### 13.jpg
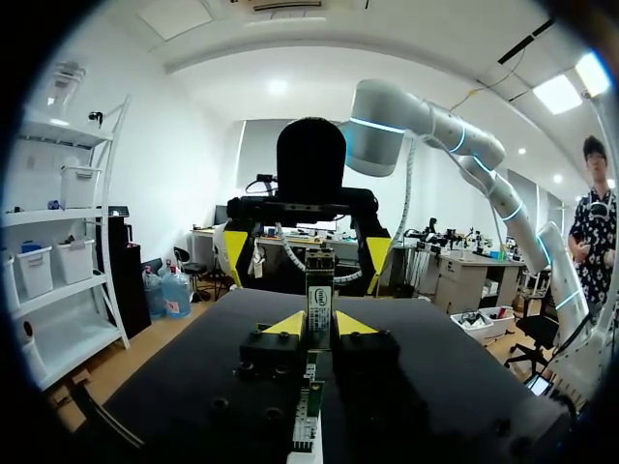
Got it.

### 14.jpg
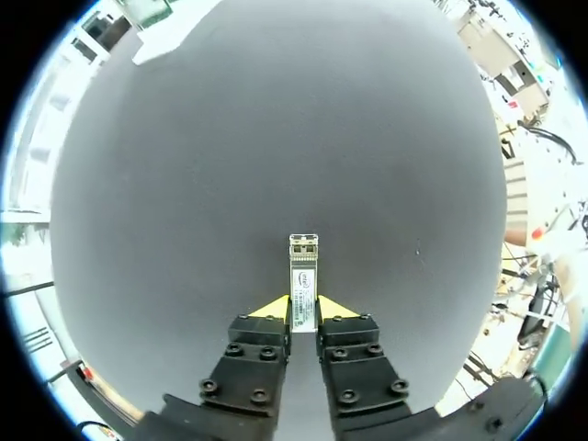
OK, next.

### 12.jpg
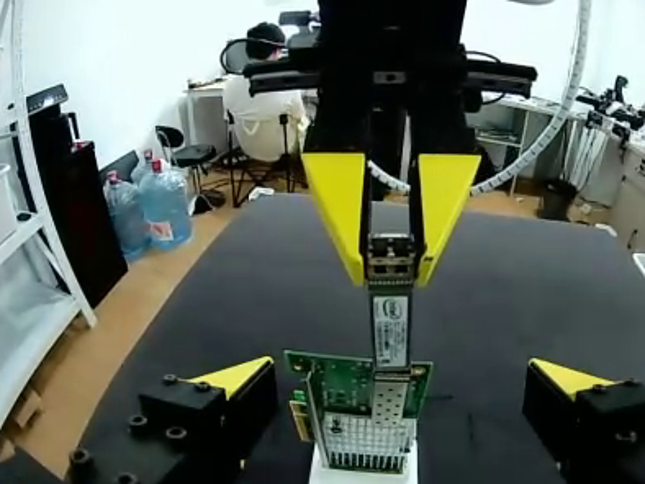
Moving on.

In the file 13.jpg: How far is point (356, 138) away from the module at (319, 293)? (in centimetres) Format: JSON {"answer_cm": 28.6}
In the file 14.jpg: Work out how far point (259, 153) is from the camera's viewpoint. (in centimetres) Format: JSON {"answer_cm": 10.8}
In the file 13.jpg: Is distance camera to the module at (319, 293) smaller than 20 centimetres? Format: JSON {"answer": true}
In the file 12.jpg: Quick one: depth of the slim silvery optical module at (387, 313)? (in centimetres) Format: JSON {"answer_cm": 12.0}
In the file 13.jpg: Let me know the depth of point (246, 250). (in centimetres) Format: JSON {"answer_cm": 14.5}
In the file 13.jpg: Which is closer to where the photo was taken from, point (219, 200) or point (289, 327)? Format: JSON {"answer": "point (289, 327)"}
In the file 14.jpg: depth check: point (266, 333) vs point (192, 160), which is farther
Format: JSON {"answer": "point (192, 160)"}
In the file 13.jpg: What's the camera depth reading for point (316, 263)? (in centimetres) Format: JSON {"answer_cm": 10.2}
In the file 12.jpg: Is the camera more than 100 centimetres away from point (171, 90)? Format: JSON {"answer": true}
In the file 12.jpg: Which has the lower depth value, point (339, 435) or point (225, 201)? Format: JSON {"answer": "point (339, 435)"}
